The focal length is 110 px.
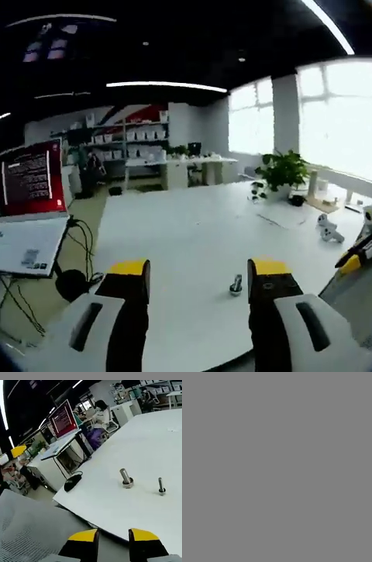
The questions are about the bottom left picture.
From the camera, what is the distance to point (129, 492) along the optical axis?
0.350 m

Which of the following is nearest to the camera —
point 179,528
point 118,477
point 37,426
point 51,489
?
point 179,528

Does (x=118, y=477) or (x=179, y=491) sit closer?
(x=179, y=491)

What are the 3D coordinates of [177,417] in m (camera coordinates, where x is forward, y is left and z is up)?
(0.597, -0.619, 0.420)

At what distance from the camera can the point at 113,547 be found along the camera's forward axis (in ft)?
0.785

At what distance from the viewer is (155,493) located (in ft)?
0.939

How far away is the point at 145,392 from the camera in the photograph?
342.3 cm

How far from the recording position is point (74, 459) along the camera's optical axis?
2932 mm

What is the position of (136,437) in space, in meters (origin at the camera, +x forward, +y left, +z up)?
(0.640, -0.270, 0.209)

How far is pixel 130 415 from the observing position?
341.3 centimetres

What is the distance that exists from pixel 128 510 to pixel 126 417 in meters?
3.689

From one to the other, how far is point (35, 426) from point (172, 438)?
483.7 centimetres

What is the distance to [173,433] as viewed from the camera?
1.548 ft

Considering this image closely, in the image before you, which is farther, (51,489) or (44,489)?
(44,489)

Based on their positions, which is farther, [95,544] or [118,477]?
[118,477]

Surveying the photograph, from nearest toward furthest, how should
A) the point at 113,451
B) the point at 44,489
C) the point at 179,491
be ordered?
1. the point at 179,491
2. the point at 113,451
3. the point at 44,489

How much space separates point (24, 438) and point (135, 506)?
4977mm

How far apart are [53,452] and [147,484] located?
1.980 ft

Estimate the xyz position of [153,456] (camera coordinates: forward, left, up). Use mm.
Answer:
(417, -254, 63)

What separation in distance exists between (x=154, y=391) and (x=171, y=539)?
17.548ft

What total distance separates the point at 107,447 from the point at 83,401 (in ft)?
13.947

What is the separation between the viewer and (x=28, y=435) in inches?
159.94

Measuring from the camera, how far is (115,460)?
1.807ft
